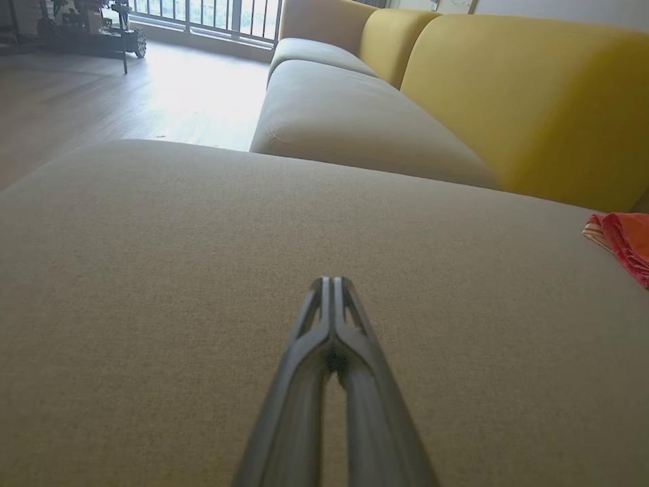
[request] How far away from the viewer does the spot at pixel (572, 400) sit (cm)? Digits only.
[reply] 23.6
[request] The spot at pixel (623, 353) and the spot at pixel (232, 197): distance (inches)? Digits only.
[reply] 15.5
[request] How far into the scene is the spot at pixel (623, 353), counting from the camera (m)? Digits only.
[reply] 0.278
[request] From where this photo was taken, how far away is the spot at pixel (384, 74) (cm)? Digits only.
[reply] 174.1
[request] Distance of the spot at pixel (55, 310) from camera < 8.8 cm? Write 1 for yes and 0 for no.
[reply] 0
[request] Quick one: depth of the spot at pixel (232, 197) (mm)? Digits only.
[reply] 355
